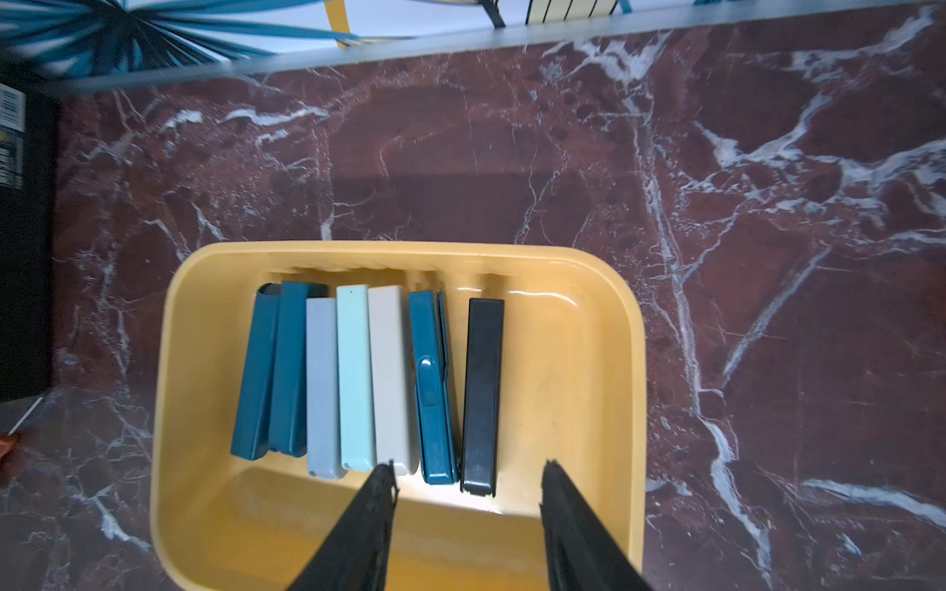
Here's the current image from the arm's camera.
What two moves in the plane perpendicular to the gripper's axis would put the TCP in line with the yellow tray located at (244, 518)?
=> The gripper should go 0.203 metres left and 0.223 metres down.
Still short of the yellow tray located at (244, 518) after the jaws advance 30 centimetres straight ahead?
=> no
